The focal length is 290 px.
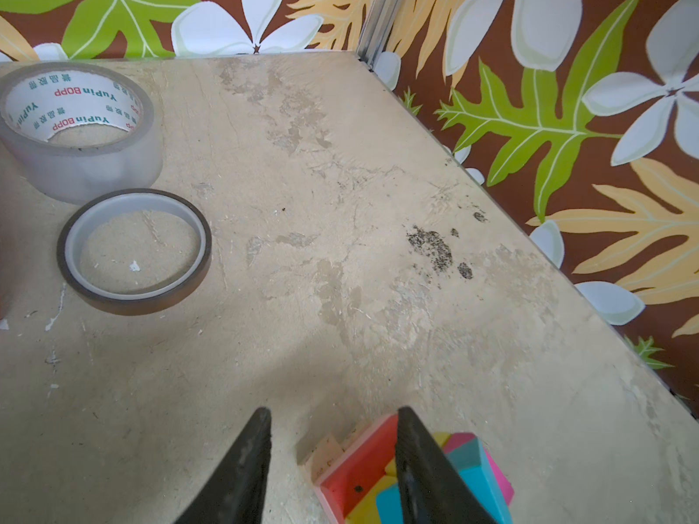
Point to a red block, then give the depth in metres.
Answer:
(363, 463), 0.160 metres

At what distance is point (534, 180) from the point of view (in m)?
0.45

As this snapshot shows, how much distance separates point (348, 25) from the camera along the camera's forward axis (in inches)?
19.30

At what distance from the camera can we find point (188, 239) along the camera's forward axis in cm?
22.8

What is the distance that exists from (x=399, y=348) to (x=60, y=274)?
0.822ft

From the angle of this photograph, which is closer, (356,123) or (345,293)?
(345,293)

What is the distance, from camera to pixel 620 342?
36.8cm

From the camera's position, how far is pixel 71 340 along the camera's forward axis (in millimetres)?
171

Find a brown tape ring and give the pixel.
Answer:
[134,251]

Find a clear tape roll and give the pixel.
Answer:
(75, 127)

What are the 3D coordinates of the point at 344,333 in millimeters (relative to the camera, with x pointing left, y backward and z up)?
(5, -241, -55)

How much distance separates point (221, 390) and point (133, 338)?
0.07 meters

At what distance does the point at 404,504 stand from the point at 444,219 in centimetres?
31.2

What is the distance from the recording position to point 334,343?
0.769 ft

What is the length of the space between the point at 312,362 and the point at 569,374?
270 mm

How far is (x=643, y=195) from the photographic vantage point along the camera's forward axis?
0.37 meters

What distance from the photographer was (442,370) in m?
0.26

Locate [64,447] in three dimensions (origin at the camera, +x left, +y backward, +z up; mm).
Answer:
(152, -150, -93)

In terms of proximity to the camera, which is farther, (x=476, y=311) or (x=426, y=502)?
(x=476, y=311)

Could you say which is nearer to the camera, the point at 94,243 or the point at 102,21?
the point at 94,243
